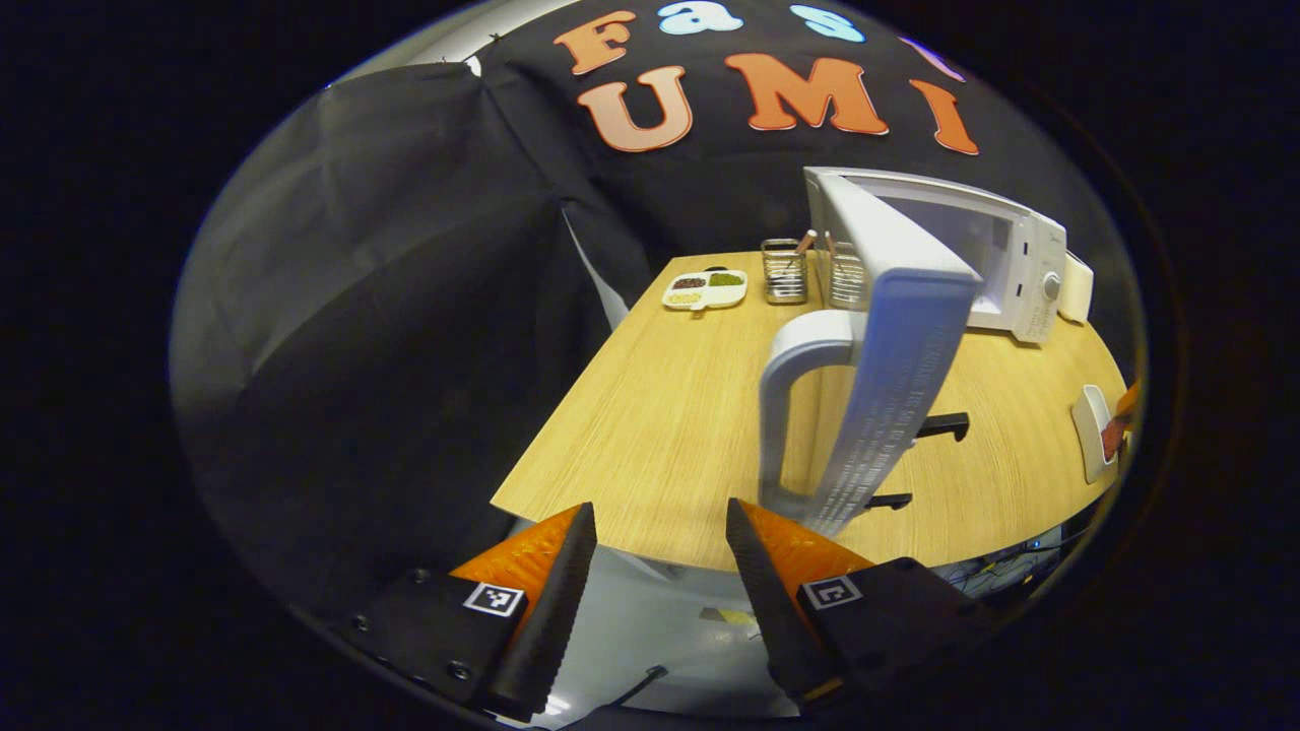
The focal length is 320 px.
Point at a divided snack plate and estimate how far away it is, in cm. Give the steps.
Location: (705, 288)
Endpoints: (663, 295), (747, 285)
Apparent size = sqrt((747 - 663)^2 + (295 - 285)^2) = 85 px
Physical size: about 16.3 cm
Depth = focal length * physical size / apparent size = 320 * 16.3 / 85 = 61.4 cm
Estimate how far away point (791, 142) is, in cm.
53.6
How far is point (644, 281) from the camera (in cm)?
108.9
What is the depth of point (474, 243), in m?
0.61
